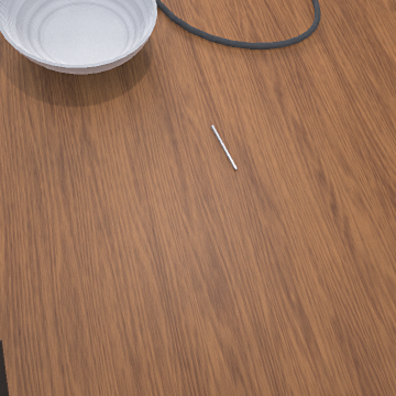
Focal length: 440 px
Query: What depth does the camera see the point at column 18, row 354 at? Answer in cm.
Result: roughly 29.4 cm
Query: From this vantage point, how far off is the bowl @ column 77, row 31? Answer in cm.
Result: roughly 40.8 cm
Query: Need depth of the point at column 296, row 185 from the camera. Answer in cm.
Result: roughly 36.2 cm
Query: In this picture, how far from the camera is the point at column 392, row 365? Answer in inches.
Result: roughly 12.0 in
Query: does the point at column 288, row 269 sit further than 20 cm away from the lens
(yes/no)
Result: yes
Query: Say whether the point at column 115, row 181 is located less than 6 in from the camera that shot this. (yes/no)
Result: no
